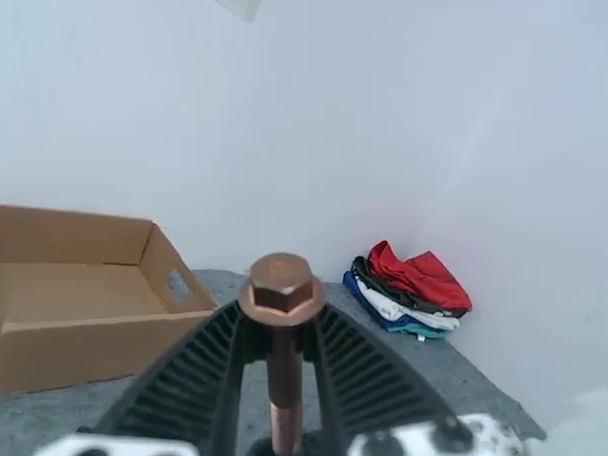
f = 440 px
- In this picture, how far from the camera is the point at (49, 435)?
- Close to 32.3 cm.
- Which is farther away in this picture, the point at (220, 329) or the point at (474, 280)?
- I think the point at (474, 280).
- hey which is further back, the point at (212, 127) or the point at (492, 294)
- Looks like the point at (492, 294).
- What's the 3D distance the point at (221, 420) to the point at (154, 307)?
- It comes to 45.0 cm.
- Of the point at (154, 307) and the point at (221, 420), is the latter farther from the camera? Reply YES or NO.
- NO.
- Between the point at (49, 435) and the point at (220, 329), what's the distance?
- roughly 29.6 cm
